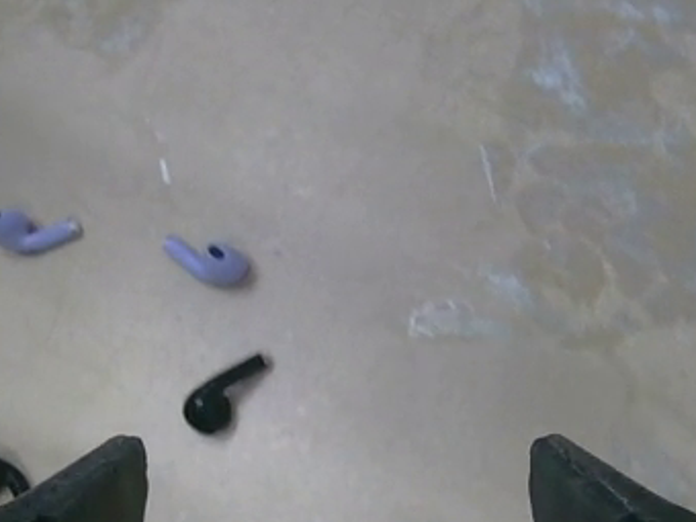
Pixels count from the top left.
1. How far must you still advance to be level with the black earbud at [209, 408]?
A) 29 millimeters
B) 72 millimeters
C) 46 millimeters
B)
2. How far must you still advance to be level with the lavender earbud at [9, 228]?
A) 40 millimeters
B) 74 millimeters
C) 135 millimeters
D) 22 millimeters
C)
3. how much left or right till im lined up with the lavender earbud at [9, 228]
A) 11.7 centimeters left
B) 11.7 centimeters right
A)
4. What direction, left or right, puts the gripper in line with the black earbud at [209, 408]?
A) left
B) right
A)
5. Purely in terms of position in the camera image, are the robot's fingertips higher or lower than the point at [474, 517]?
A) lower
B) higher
B)
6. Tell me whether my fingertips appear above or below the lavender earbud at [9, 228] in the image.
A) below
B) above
A)
